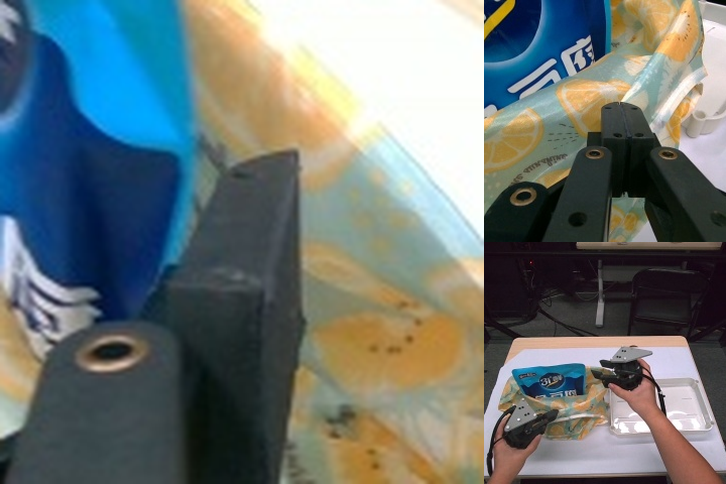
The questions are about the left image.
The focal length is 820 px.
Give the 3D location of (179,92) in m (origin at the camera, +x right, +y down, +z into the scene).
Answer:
(-0.009, -0.022, 0.124)

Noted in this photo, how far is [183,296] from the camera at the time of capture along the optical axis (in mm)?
73

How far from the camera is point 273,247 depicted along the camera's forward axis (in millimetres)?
80

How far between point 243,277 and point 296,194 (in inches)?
0.96

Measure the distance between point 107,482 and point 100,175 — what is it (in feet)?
0.31

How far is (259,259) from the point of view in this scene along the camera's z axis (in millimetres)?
77

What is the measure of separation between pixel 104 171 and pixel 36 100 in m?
0.03

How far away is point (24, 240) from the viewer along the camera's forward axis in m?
0.18

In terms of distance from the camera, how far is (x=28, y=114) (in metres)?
0.17

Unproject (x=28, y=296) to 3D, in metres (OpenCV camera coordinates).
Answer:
(-0.044, 0.011, 0.183)

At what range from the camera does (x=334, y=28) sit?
0.52 metres

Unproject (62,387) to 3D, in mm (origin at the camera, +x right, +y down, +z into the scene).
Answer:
(-13, 11, 67)

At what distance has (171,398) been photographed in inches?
2.55

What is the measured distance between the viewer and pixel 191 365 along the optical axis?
0.07 meters

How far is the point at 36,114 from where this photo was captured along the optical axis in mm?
162
